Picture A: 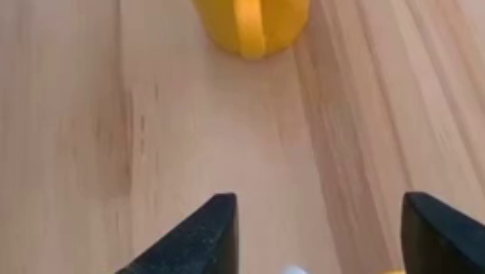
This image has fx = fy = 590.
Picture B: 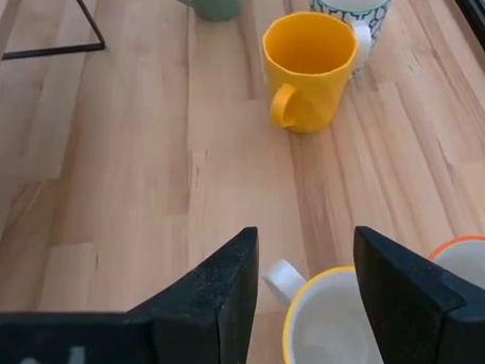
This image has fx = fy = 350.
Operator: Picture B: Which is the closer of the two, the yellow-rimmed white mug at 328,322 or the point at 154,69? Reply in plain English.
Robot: Comparing the yellow-rimmed white mug at 328,322 and the point at 154,69, the smaller distance from the camera belongs to the yellow-rimmed white mug at 328,322.
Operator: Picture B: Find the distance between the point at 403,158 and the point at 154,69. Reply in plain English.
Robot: The 3D distance between the point at 403,158 and the point at 154,69 comes to 33.1 cm.
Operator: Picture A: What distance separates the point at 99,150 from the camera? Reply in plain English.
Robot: In camera coordinates, the point at 99,150 has a depth of 37.2 cm.
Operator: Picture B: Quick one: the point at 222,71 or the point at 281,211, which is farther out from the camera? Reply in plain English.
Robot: Comparing the point at 222,71 and the point at 281,211, the more distant object is the point at 222,71.
